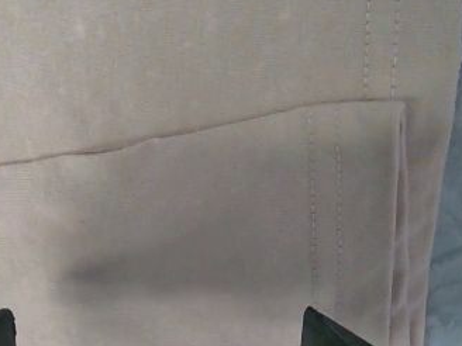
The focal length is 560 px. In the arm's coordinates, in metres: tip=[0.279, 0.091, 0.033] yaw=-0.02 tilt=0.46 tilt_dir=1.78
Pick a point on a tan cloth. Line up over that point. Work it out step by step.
Tan cloth: at (99, 128)
Spot straight below the gripper: (166, 284)
Gap right in the picture ≈ -0.019 m
Gap up in the picture ≈ 0.048 m
Picture right, in the arm's axes = (cos(yaw), sin(yaw)) = (cos(-0.02), sin(-0.02)) = (1.000, -0.020)
Picture up, in the arm's axes = (-sin(yaw), cos(yaw)) = (0.020, 1.000)
Move = gap right × picture right + gap up × picture up = -0.019 × (1.000, -0.020) + 0.048 × (0.020, 1.000) = (-0.018, 0.048) m
Goal = tip + move = (0.279, 0.091) + (-0.018, 0.048) = (0.261, 0.139) m
Length of the move = √((-0.018)² + 0.048²) = 0.051 m
Lined up already (within 0.02 m)? 0.051 ≥ 0.02, so no
